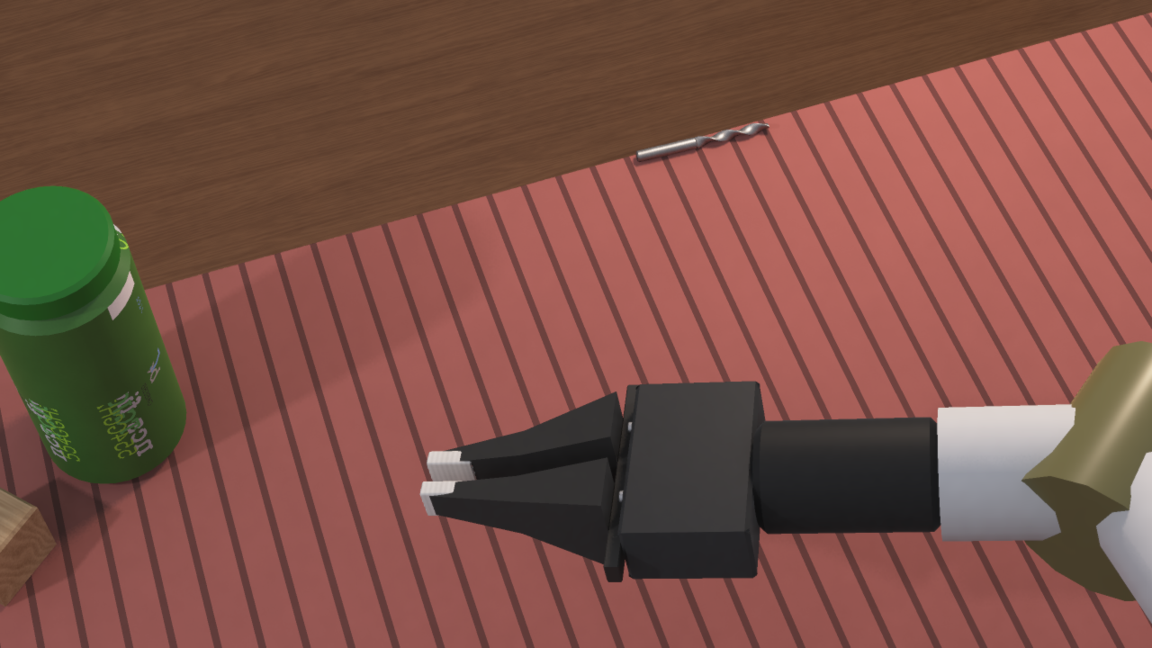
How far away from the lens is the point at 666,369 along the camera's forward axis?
3.062ft

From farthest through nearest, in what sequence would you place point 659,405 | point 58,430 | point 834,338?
1. point 834,338
2. point 58,430
3. point 659,405

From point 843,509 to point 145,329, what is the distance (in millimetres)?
318

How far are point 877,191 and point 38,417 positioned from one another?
0.42 m

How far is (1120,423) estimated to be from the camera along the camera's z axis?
2.285ft

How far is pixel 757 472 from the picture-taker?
729mm

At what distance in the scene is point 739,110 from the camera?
6.726ft

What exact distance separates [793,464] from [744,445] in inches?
0.96

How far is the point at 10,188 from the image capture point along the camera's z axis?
2022 mm

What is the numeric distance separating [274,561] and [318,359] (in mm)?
110

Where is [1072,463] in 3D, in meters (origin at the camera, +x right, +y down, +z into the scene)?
(0.176, 0.049, 0.691)

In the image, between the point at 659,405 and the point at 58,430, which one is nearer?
the point at 659,405

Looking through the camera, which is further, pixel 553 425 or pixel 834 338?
pixel 834 338

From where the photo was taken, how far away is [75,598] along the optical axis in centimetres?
87.3

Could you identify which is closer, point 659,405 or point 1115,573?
point 1115,573

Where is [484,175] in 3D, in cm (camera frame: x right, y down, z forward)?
(-9.4, -15.2, 201.0)

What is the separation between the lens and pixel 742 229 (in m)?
0.98

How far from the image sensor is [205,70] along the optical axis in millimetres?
2108

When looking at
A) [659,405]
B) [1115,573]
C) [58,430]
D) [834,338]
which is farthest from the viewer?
[834,338]

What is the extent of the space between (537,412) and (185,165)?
3.918ft

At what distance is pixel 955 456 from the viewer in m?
0.71

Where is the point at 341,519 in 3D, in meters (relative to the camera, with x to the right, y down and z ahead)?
(-0.107, 0.089, 0.892)

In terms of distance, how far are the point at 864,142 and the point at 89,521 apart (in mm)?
431
